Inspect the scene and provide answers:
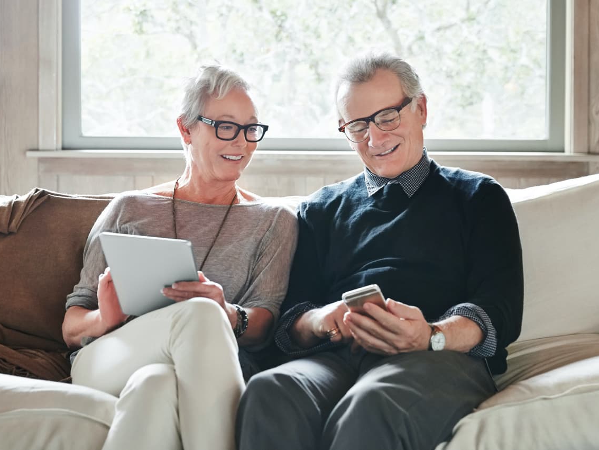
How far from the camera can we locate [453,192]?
167 centimetres

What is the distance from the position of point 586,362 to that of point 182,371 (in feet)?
2.75

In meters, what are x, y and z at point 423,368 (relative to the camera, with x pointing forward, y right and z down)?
(1.31, 0.24, 0.28)

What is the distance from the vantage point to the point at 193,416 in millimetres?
1227

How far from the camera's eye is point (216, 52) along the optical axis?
8.74ft

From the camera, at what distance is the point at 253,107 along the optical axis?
1.84m

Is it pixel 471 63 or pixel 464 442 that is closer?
pixel 464 442

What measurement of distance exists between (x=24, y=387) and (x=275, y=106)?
1.61 meters

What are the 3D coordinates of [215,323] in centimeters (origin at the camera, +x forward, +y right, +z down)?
(133, -17, 20)

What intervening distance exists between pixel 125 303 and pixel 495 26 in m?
1.91

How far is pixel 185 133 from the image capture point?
188 centimetres

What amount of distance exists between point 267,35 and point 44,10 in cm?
87

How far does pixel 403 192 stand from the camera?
1.70 meters

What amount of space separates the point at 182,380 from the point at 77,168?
1579 millimetres

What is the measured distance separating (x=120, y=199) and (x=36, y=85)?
104 cm

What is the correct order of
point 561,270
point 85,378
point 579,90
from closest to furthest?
point 85,378 < point 561,270 < point 579,90

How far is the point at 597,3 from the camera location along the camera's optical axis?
2547 millimetres

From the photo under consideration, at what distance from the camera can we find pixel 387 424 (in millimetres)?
1173

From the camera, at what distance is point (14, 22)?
259cm

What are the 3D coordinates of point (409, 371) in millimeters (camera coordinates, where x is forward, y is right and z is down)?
(1292, 213, 283)

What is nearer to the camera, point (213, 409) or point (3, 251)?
point (213, 409)

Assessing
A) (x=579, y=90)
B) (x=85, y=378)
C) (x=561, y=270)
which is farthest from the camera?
(x=579, y=90)

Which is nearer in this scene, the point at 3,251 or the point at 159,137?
the point at 3,251
